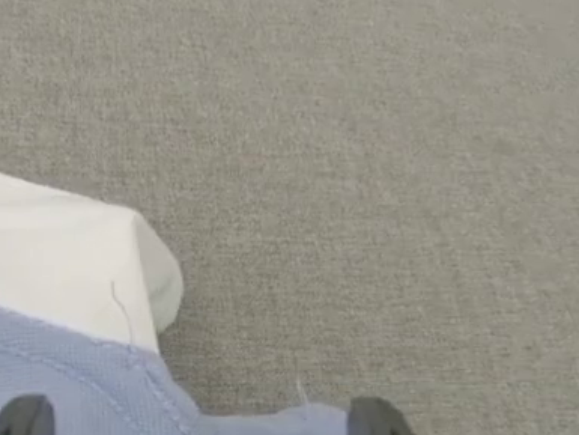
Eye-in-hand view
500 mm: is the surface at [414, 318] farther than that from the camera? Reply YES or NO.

NO.

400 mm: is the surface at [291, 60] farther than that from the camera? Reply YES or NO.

NO.

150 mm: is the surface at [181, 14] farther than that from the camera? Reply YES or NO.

YES.

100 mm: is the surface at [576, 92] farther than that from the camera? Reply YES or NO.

YES.

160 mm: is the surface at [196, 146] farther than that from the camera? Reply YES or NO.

YES.

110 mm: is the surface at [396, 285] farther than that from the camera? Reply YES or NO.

YES.

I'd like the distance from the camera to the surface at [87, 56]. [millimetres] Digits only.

264

